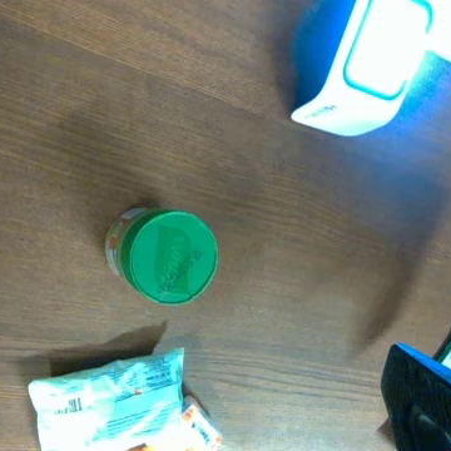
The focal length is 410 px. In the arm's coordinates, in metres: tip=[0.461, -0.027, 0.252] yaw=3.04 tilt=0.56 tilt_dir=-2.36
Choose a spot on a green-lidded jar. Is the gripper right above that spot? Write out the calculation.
Green-lidded jar: pixel (160, 238)
Going straight down, the gripper lands at: (67, 256)
Gap right in the image ≈ 0.053 m
Gap up in the image ≈ 0.020 m
Image right, in the arm's axes = (cos(yaw), sin(yaw)) = (cos(3.04), sin(3.04)) = (-0.995, 0.101)
Image up, in the arm's axes = (-sin(yaw), cos(yaw)) = (-0.101, -0.995)
Move = gap right × image right + gap up × image up = 0.053 × (-0.995, 0.101) + 0.020 × (-0.101, -0.995) = (-0.055, -0.015) m
Goal = tip + move = (0.461, -0.027) + (-0.055, -0.015) = (0.406, -0.042) m
Distance to move = √((-0.055)² + (-0.015)²) = 0.057 m
Lined up (within 0.02 m)? 0.057 ≥ 0.02, so no
